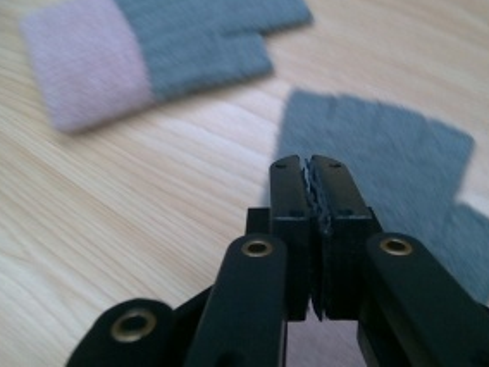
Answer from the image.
Edge to edge, the pink cuff seen at (86, 61) spans 2.1 inches.
